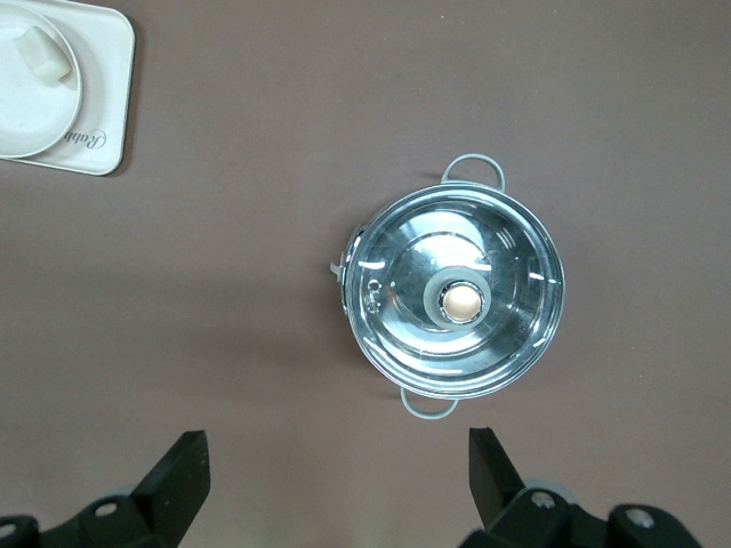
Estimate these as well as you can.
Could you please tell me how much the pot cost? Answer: Sorry, the photo can't tell me that.
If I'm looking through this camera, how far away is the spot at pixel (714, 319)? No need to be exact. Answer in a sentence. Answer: The spot at pixel (714, 319) sits 61 cm from the camera.
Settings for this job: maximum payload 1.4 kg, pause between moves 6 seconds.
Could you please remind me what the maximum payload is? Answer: The maximum payload is set to 1.4 kg.
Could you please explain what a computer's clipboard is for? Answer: It temporarily holds copied or cut content so that it can be pasted somewhere else.
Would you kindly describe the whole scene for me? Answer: A shiny round pot with a see-through lid and two loop handles sits on a plain grey-brown surface. In the top left corner, a white plate holding a small pale block rests on a white tray with lettering on it. Two black gripper fingers reach in from the bottom edge.
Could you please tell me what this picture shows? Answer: It shows a round metal pot with a clear lid on a plain brownish surface, with white dishware in one corner and black gripper fingers at the bottom edge.
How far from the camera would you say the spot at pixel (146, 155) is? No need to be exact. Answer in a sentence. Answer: From the viewpoint of this photo, the spot at pixel (146, 155) is 61 cm away.
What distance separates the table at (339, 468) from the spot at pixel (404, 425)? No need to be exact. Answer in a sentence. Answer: The vector from the table at (339, 468) to the spot at pixel (404, 425) has a length of 12 cm.
